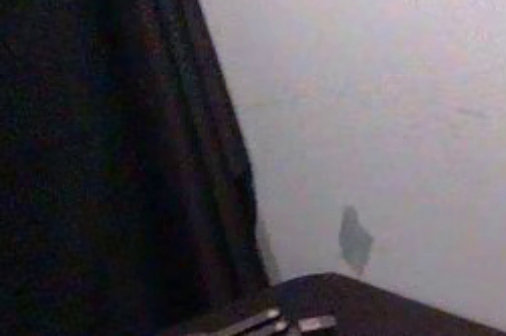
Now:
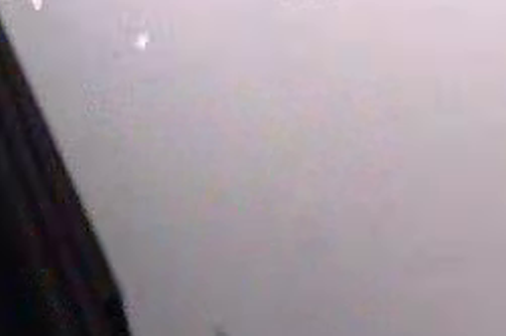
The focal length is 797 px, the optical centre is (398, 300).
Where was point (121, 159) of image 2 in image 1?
[267, 21]
